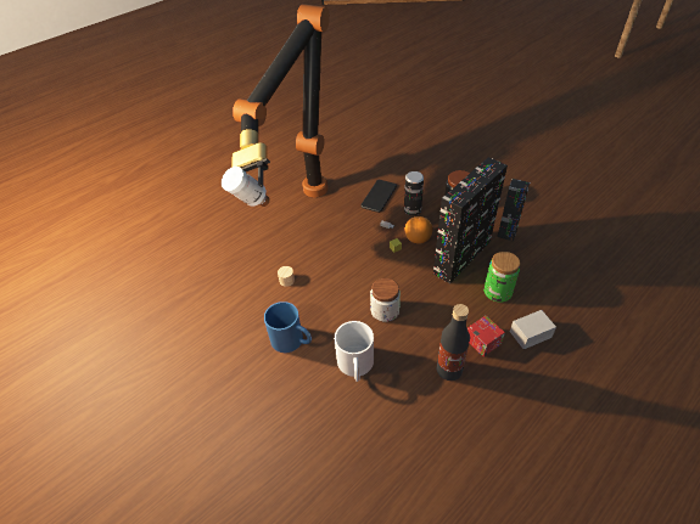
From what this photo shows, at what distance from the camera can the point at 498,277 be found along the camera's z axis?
4.059ft

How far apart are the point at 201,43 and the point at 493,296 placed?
1910 millimetres

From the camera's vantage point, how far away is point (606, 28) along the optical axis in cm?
231.9

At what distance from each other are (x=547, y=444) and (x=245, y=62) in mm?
1948

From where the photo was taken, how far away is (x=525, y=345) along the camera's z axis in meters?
1.198

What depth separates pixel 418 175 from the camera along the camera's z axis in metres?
1.454

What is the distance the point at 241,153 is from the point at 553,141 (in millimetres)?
1102

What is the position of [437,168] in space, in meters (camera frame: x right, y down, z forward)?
(0.293, -0.313, 1.686)

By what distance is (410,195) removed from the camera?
1.474 meters

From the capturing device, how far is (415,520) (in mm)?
972

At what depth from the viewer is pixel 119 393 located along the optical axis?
118.2 cm

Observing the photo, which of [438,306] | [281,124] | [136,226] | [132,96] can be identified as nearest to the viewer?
[438,306]

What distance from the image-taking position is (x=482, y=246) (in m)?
1.413

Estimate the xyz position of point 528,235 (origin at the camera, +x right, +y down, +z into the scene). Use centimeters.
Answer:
(51.7, -7.7, 146.1)

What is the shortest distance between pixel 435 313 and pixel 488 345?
17.0cm

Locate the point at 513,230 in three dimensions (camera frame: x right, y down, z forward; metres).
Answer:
(0.457, -0.089, 1.418)

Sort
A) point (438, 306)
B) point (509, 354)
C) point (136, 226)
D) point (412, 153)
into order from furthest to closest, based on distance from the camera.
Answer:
1. point (412, 153)
2. point (136, 226)
3. point (438, 306)
4. point (509, 354)

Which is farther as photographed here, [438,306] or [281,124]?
[281,124]

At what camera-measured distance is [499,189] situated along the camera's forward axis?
1288mm

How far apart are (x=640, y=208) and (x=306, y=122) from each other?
102.9 centimetres

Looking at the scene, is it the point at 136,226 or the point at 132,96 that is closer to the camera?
the point at 136,226

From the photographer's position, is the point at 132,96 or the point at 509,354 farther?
the point at 132,96

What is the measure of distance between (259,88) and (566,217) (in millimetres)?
954
